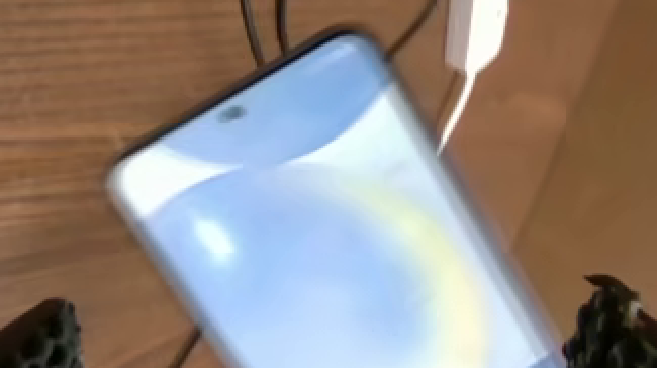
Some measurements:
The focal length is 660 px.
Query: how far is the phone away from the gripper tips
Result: 0.063 m away.
